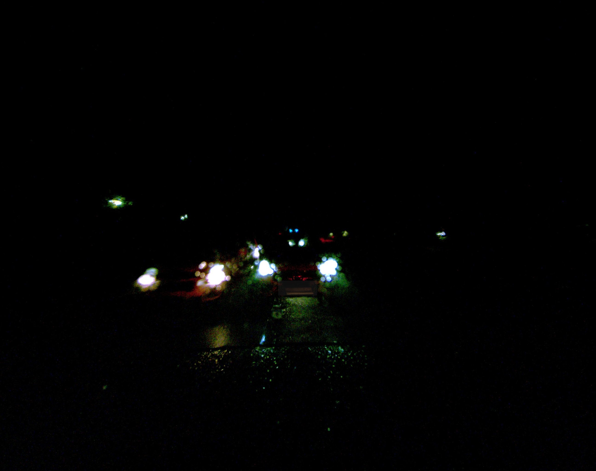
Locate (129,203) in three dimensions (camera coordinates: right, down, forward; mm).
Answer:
(-40314, -8151, 49794)

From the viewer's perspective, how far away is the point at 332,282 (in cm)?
484

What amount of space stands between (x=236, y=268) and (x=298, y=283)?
193 cm

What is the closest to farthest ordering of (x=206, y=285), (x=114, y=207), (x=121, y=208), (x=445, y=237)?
(x=206, y=285)
(x=121, y=208)
(x=114, y=207)
(x=445, y=237)

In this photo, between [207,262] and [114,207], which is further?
[114,207]

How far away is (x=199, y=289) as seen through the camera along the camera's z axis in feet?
13.9

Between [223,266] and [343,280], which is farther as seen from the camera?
[343,280]

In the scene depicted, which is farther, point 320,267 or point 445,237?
point 445,237

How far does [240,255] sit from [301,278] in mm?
2080

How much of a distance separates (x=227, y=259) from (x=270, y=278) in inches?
45.7

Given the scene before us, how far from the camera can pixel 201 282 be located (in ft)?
13.9

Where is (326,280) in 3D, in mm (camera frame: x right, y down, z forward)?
(603, 944, 4668)

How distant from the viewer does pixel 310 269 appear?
15.1 ft

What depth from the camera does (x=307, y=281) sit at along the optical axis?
4508 millimetres

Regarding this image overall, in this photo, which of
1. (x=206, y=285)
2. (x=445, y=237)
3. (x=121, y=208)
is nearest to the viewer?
(x=206, y=285)

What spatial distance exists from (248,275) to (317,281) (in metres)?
2.58

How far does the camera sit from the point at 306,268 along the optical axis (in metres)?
4.61

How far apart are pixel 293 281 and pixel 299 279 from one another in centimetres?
22

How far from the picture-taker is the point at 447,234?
75.0 metres

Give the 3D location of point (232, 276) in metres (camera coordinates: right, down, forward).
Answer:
(-1.62, 0.94, 5.05)

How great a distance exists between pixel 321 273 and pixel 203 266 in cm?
265

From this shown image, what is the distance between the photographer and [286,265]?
4.80 meters

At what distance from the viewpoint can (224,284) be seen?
455cm
